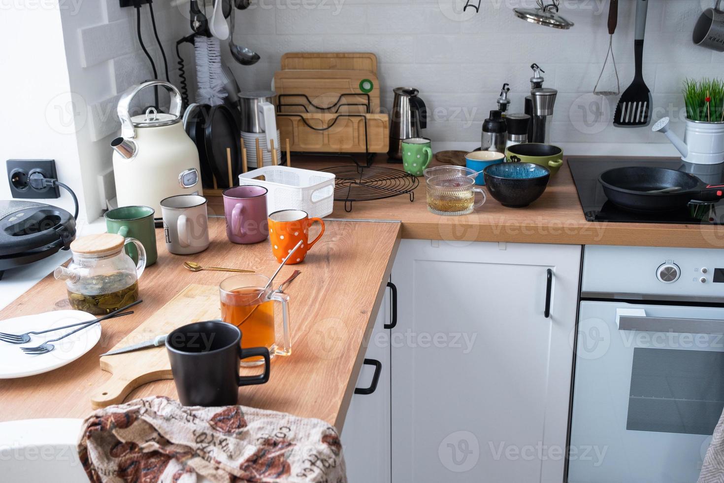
**Question:** Tell me the distance from the viewpoint to the cream colored kettle @ 152,153. No need to be exact. Use a full sentence.
**Answer:** In this image, the depth of the cream colored kettle @ 152,153 is roughly 1.9 meters.

**Question:** The glass teapot @ 102,273 vs the black ceramic mug @ 211,362, which is nearer the lens? Use a full sentence.
**Answer:** Between the black ceramic mug @ 211,362 and the glass teapot @ 102,273, the nearer to the camera turns out to be the black ceramic mug.

**Question:** Determine the physical width of the black ceramic mug @ 211,362. No need to be exact. Use a full sentence.
**Answer:** From the image, the width of the black ceramic mug @ 211,362 is estimated at 0.1 meters.

**Question:** Need the farther of the fork on plate @ 50,347 and the white plastic basket @ 294,189 from the camera. Use a full sentence.
**Answer:** Of the pair the fork on plate @ 50,347 and the white plastic basket @ 294,189, the one farther out is the white plastic basket.

**Question:** How far does the glass mug with orange tea @ 255,313 lie from the point of view of this shot? No need to be exact. Use a full sentence.
**Answer:** The glass mug with orange tea @ 255,313 appears at a camera distance of 1.5 meters.

